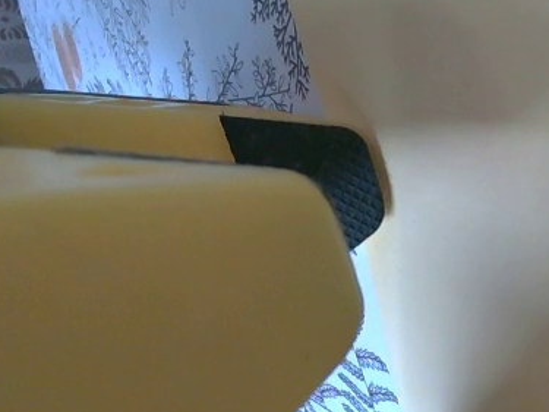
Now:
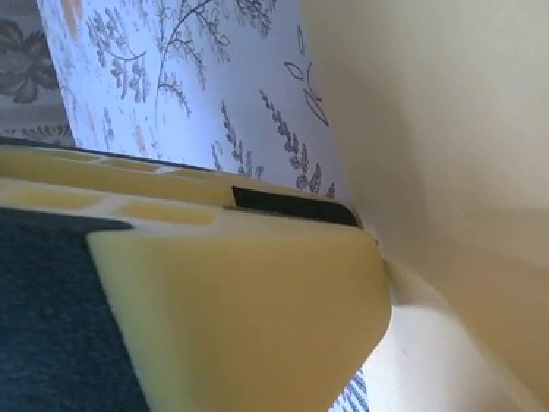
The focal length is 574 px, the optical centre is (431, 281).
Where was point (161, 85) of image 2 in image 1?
hidden
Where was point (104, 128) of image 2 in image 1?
hidden
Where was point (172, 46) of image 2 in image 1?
hidden
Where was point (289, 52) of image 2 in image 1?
hidden
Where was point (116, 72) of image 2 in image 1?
hidden
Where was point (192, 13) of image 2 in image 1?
hidden
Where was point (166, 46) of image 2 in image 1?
hidden
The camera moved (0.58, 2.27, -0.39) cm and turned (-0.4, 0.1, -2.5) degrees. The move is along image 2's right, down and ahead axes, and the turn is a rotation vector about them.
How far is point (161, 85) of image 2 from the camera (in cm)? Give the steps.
In image 1: hidden, so can't triangulate
Depth ~ 19.3 cm
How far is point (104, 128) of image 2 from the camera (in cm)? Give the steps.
In image 1: hidden, so can't triangulate
Depth ~ 31.4 cm
